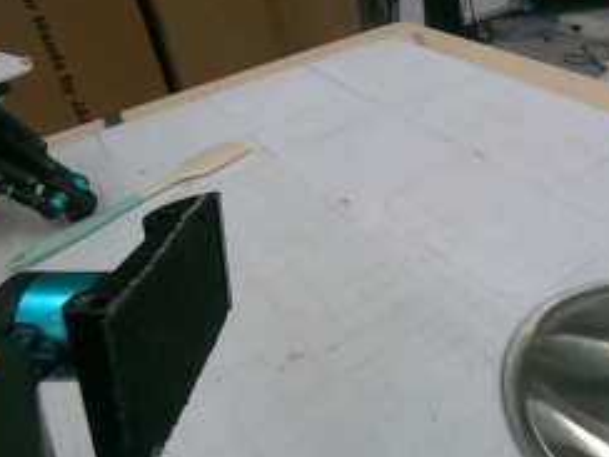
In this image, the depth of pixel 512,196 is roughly 37 centimetres.
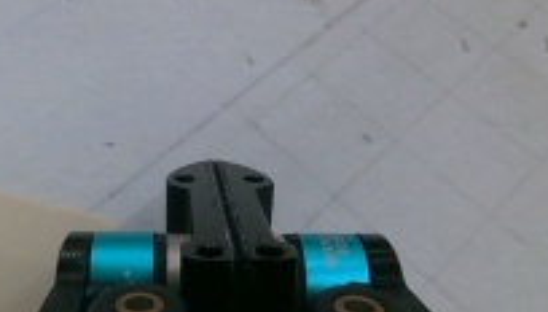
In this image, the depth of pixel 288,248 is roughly 8 centimetres.
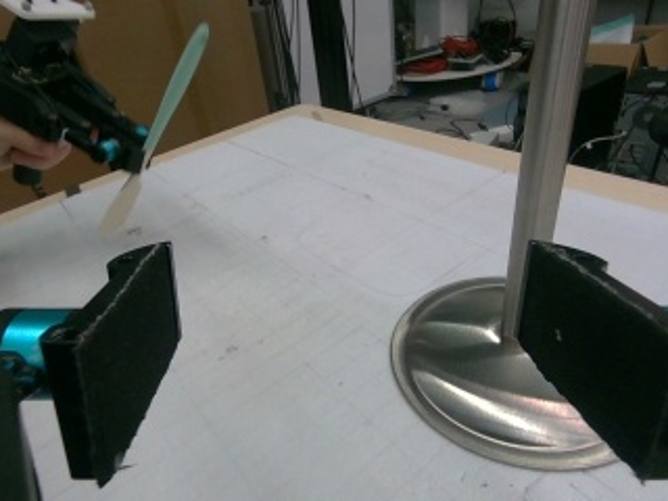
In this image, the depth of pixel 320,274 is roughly 37 centimetres.
